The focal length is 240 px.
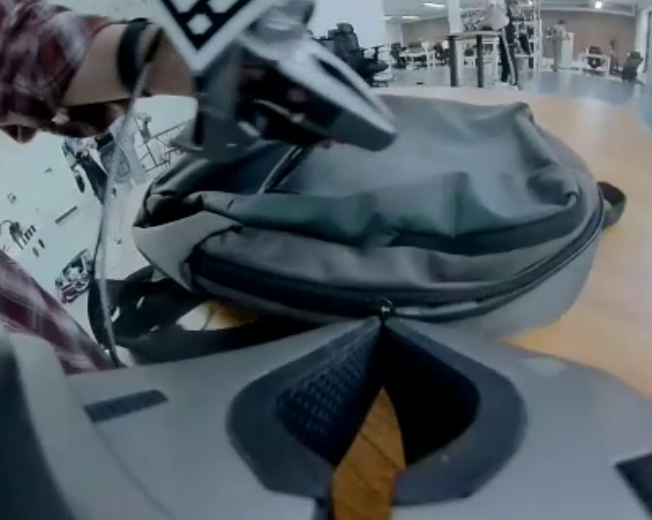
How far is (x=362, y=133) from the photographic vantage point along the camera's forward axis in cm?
16.2

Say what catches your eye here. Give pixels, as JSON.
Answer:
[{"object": "side zip", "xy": [480, 295]}]

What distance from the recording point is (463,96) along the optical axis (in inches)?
21.69

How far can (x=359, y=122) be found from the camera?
15.6 centimetres

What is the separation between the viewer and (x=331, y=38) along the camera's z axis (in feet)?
8.595
